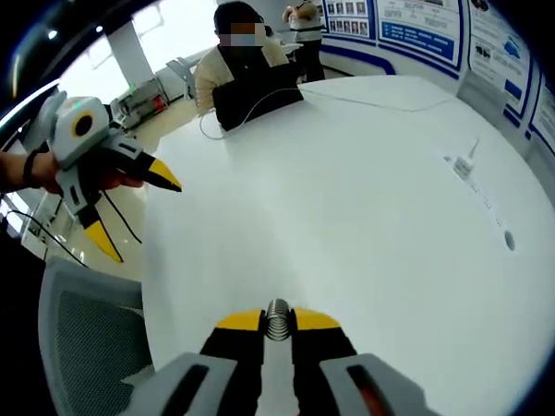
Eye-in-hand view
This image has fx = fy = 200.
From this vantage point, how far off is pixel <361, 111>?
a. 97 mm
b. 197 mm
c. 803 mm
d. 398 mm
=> d
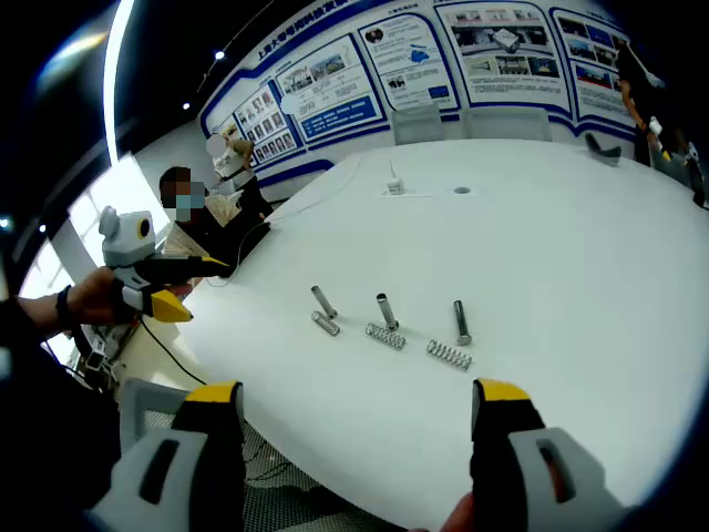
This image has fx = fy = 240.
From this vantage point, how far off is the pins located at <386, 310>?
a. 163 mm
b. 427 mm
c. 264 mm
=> c
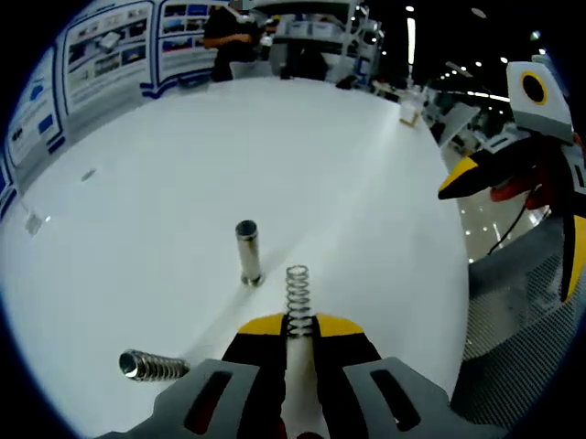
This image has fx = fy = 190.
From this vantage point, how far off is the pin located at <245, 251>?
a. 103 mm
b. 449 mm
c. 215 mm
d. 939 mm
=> a
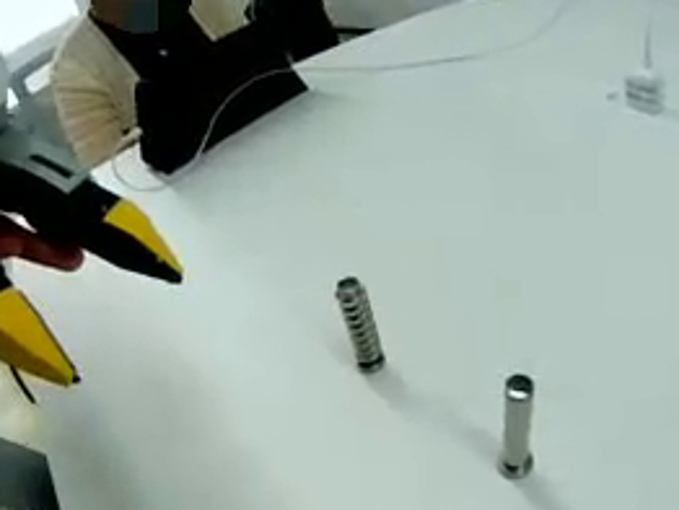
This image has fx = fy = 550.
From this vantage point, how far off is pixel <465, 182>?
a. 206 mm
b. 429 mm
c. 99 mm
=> b
